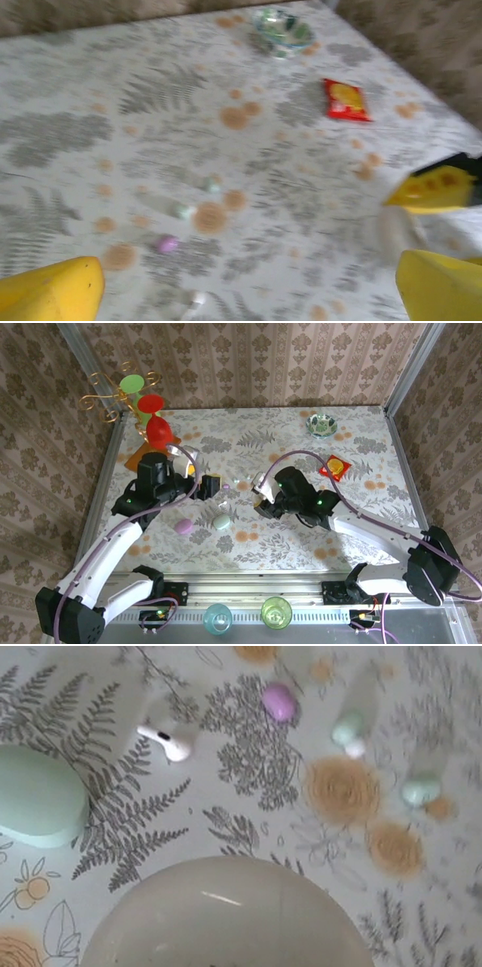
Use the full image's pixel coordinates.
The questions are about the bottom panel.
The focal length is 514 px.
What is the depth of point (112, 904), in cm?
24.6
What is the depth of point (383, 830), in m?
0.274
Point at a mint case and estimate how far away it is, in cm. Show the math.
Pixel: (25, 793)
Edges: (10, 837), (42, 751)
Apparent size = sqrt((42 - 10)**2 + (837 - 751)**2) = 92 px
Physical size ~ 4.2 cm
Distance from the camera = focal length * physical size / apparent size = 514 * 4.2 / 92 = 23.5 cm
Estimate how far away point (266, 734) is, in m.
0.289
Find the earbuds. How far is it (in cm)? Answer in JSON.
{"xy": [168, 743], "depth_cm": 26.6}
